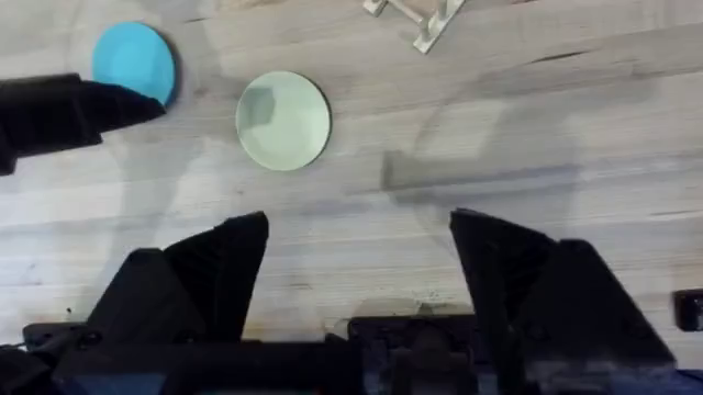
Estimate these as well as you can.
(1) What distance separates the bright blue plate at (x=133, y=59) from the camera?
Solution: 19.5 in
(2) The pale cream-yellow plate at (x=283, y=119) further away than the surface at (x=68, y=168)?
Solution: No
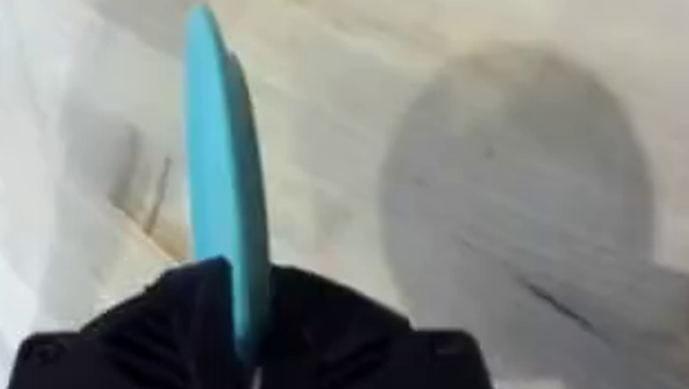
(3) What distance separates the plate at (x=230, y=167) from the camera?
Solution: 6.9 in
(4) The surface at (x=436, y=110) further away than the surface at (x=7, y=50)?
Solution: No
